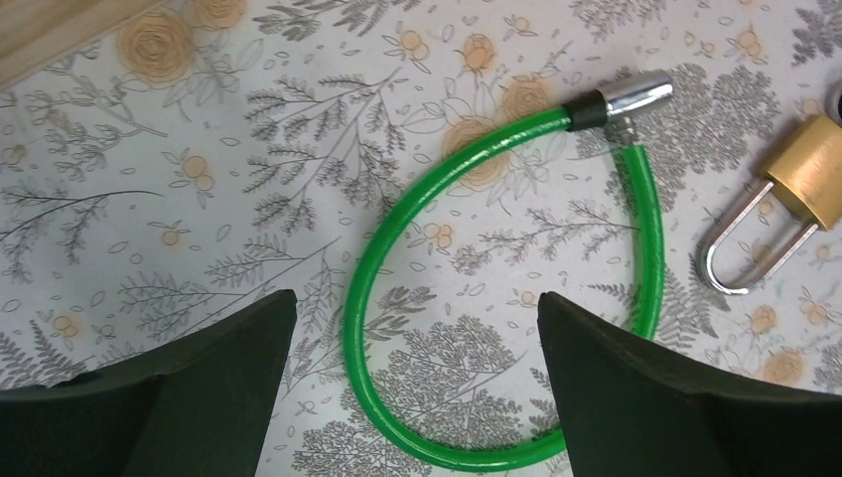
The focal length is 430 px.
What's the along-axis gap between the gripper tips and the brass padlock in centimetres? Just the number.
11.1
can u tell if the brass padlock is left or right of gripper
right
